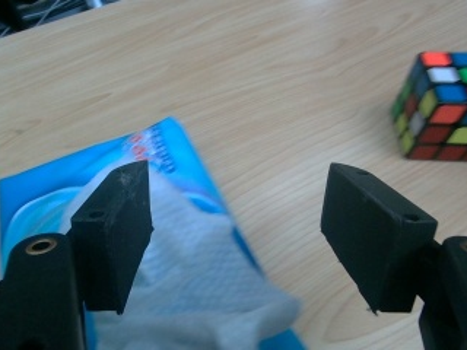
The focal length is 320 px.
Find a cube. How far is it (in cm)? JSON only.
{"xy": [454, 110], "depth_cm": 19.9}
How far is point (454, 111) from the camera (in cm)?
20.0
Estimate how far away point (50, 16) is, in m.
1.704
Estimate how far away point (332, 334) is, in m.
0.176
